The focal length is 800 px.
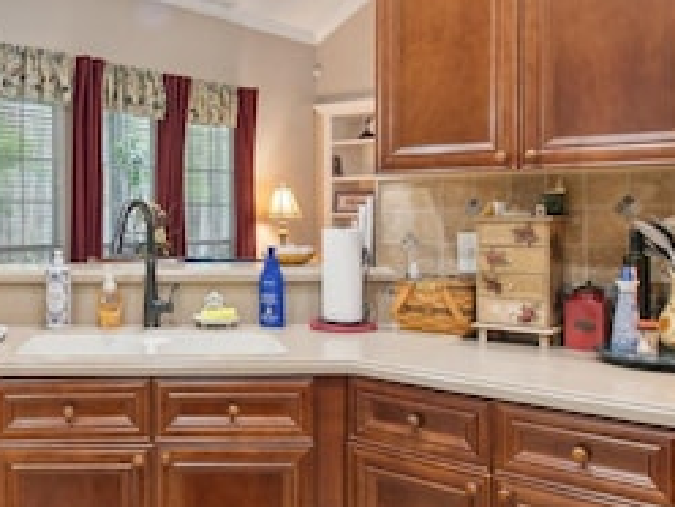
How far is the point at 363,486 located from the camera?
1971mm

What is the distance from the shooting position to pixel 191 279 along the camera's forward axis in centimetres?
253

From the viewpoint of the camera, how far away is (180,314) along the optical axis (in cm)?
252

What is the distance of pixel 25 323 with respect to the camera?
7.94 ft

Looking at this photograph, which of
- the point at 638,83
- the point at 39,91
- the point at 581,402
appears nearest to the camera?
the point at 581,402

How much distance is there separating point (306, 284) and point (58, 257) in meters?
0.79

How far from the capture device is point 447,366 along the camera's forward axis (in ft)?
6.36

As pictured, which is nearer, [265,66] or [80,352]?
[80,352]

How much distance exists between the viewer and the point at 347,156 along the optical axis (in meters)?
7.65

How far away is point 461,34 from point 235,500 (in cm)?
133

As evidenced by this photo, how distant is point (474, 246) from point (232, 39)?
15.7 feet

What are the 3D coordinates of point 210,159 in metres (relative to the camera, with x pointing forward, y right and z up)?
(6.56, -1.07, 0.78)

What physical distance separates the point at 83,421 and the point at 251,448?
0.41m

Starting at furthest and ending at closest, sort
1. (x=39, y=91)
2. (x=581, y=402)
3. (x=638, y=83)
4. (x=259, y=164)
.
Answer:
(x=259, y=164), (x=39, y=91), (x=638, y=83), (x=581, y=402)

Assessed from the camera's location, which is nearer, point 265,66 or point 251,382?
point 251,382

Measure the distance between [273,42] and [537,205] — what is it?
204 inches

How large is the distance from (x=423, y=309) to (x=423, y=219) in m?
0.32

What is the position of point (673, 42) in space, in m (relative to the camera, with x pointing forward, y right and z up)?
(1.99, 0.72, 0.48)

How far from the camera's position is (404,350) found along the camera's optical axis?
213 centimetres

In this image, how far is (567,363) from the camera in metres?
2.04

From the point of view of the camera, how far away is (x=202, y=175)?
6487mm

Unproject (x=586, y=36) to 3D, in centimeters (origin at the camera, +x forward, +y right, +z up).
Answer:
(208, 57, 52)

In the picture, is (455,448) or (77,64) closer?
(455,448)
